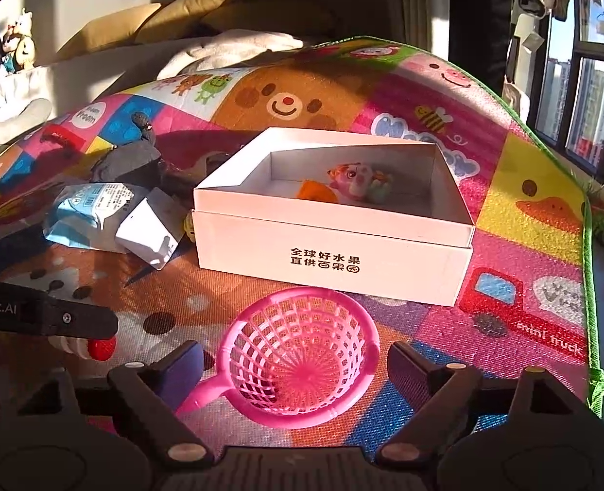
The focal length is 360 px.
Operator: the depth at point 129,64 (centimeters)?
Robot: Roughly 107.1 cm from the viewpoint.
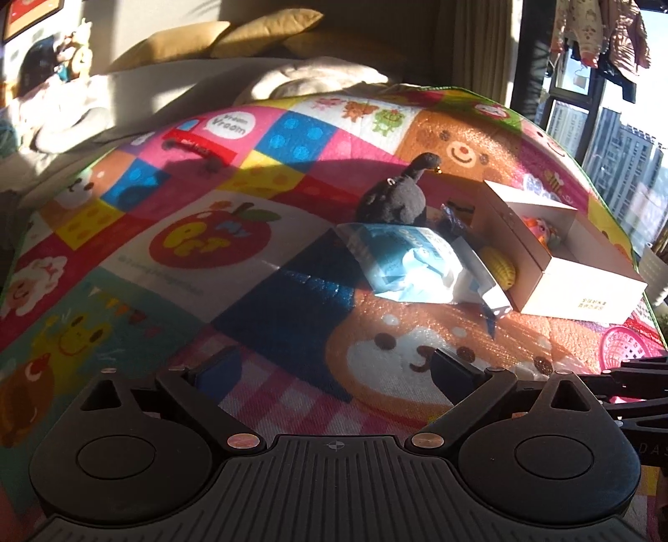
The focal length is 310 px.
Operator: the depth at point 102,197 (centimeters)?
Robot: Roughly 39.8 cm from the viewpoint.
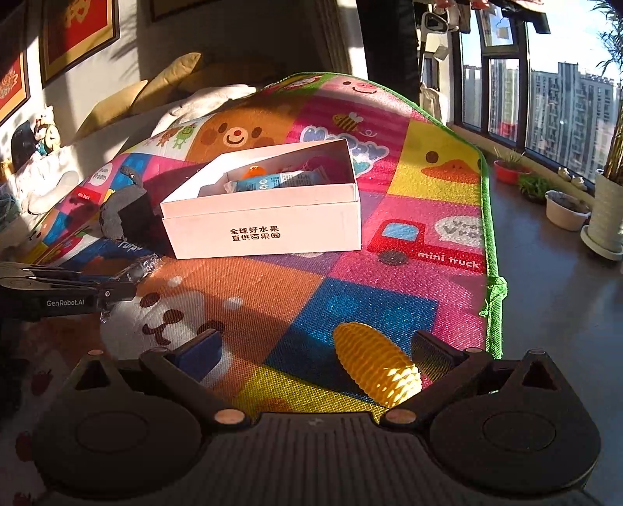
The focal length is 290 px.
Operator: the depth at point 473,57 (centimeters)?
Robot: Roughly 228.5 cm from the viewpoint.
